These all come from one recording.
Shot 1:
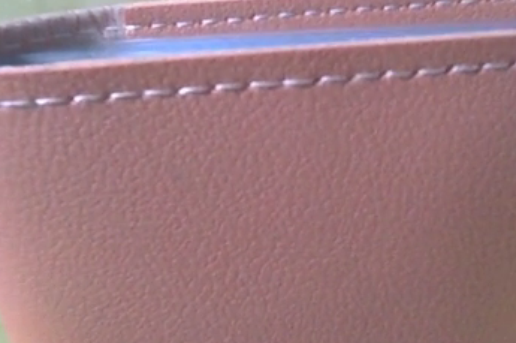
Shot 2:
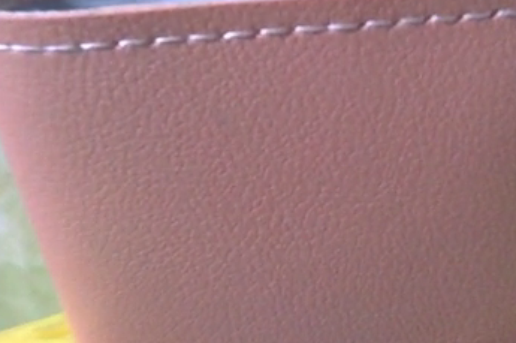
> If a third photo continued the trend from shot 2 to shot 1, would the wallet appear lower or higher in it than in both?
lower
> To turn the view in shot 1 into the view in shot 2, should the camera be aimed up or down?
down
